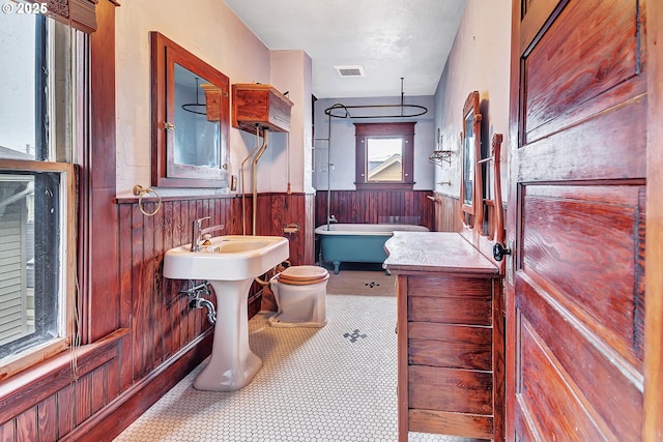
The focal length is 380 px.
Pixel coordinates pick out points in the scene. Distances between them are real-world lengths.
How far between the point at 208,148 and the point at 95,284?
1203 mm

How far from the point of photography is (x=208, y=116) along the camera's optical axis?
254 cm

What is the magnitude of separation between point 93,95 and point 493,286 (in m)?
1.81

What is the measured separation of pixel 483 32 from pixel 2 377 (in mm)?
2743

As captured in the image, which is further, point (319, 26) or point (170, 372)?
point (319, 26)

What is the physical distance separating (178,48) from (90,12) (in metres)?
0.72

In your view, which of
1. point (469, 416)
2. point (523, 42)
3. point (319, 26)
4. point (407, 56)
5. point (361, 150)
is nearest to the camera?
point (523, 42)

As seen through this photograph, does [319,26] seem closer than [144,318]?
No

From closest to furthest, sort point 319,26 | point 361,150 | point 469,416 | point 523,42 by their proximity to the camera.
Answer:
point 523,42, point 469,416, point 319,26, point 361,150

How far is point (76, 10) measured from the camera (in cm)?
139

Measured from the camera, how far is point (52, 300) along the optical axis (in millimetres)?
1510

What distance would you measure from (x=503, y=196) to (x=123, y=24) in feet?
6.26

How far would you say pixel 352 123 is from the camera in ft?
19.3

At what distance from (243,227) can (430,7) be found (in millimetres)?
2209

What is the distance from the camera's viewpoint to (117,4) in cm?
168

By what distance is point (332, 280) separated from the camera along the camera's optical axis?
4758 millimetres

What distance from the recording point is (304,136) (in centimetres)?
379

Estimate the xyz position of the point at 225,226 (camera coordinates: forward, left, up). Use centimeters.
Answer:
(286, 79, -4)

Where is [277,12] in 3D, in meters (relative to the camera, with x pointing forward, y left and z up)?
(2.95, 0.42, 1.59)

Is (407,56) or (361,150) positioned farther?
(361,150)

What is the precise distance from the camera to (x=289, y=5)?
284cm

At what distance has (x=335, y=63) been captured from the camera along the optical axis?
4.15 metres

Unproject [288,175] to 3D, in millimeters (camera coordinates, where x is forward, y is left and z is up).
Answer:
(3787, 423, 449)
